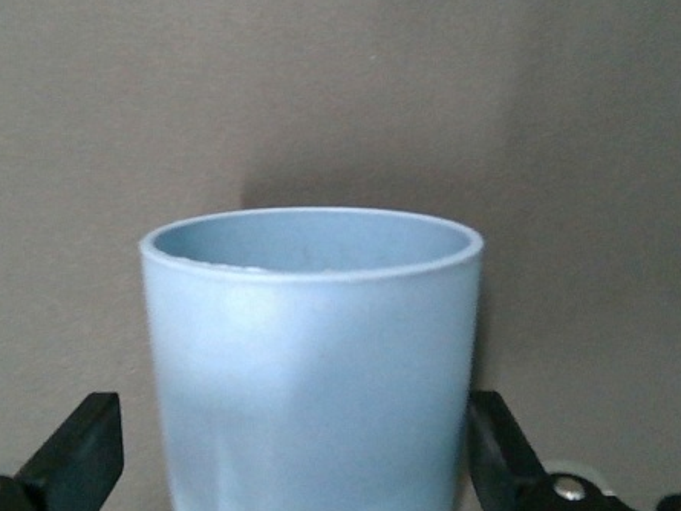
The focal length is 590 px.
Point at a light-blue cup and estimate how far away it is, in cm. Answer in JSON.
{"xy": [312, 328], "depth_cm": 11.3}
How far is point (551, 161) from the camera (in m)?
0.18
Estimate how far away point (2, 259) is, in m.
0.18
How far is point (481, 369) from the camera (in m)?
0.18
